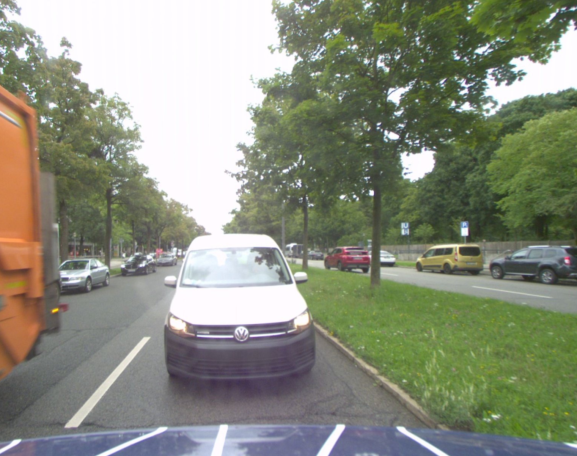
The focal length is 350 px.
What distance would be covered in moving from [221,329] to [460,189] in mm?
61885

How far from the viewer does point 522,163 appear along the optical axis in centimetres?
3760

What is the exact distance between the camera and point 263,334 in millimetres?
3534

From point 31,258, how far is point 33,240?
20 cm

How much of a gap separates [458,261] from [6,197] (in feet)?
75.2

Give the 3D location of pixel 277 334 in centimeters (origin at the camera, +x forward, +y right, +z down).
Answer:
(359, -15, 112)

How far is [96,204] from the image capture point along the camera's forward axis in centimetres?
2551

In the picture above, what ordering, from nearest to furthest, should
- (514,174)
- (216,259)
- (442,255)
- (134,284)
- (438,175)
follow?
1. (216,259)
2. (134,284)
3. (442,255)
4. (514,174)
5. (438,175)

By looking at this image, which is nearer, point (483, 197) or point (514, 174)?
point (514, 174)

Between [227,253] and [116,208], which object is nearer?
[227,253]

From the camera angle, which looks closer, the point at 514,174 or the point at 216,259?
the point at 216,259

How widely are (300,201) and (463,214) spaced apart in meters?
48.8

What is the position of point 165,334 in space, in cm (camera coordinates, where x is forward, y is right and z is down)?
(361, -139, 120)

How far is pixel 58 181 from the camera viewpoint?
50.1 ft

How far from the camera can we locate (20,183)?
3.20 metres

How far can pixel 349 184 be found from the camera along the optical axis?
1061 centimetres

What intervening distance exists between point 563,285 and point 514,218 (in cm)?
2353

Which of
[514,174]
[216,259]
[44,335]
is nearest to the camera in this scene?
[44,335]

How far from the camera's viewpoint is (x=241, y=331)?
352cm

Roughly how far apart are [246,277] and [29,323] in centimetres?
309

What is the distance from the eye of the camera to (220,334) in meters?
3.46

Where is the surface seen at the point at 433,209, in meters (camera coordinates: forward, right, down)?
(60.85, 22.02, -2.57)

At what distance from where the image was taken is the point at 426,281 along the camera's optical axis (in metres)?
18.0
